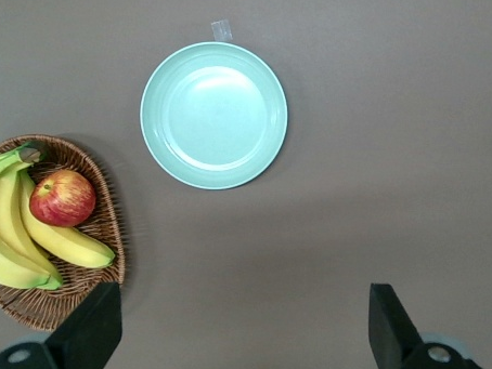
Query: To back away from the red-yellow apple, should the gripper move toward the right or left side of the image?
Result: right
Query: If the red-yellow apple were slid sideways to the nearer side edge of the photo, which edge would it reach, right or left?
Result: left
